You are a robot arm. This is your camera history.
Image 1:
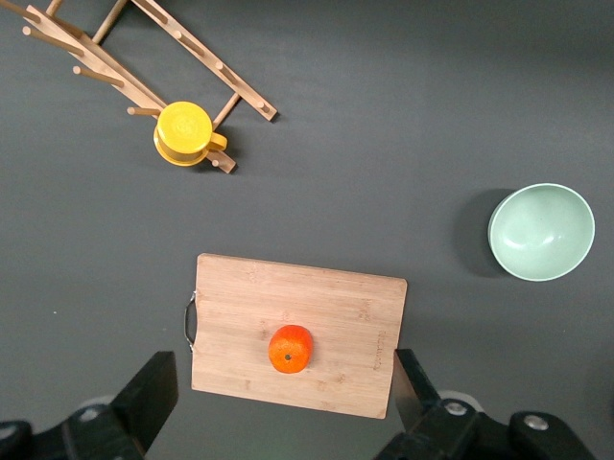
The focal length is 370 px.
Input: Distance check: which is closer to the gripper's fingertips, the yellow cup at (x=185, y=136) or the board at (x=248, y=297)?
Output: the yellow cup
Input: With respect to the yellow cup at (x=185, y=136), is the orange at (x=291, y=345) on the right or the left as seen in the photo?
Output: right
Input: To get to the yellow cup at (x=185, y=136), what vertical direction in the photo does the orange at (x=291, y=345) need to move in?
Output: up
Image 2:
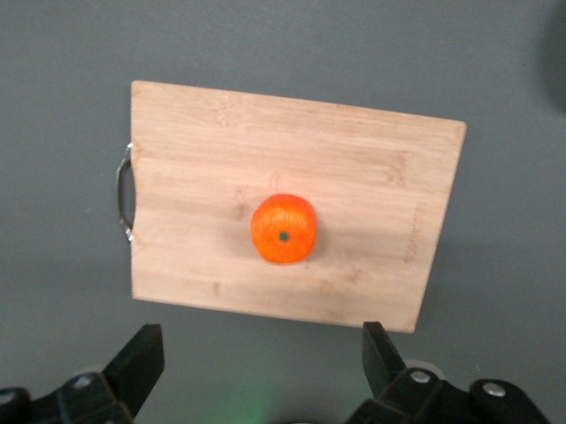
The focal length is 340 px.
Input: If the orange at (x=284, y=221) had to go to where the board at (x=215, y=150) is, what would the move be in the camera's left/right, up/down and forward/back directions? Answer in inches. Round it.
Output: left by 3 in / up by 3 in / forward by 2 in
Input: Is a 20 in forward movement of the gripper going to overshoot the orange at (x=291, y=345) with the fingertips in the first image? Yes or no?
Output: yes
